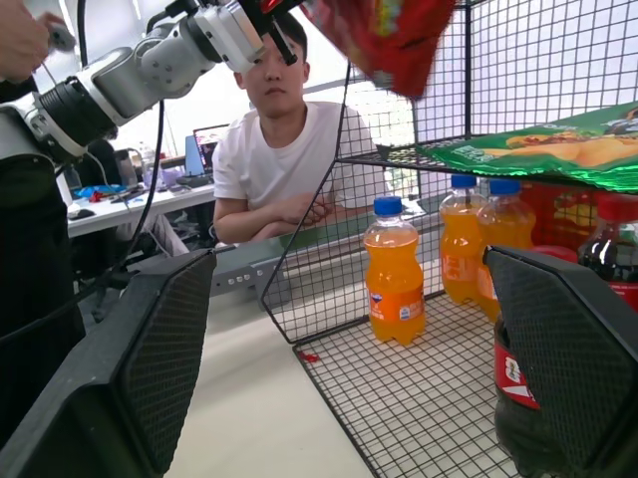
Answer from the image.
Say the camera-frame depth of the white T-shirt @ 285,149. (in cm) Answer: 101.8 centimetres
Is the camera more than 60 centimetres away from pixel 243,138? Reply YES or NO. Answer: YES
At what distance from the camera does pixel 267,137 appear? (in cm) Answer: 101.1 centimetres
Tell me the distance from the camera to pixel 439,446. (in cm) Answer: 30.0 centimetres
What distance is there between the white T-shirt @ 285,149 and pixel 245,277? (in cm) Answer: 56.5 centimetres
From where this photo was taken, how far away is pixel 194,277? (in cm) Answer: 8.6 centimetres
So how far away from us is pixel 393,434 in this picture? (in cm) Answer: 31.5 centimetres
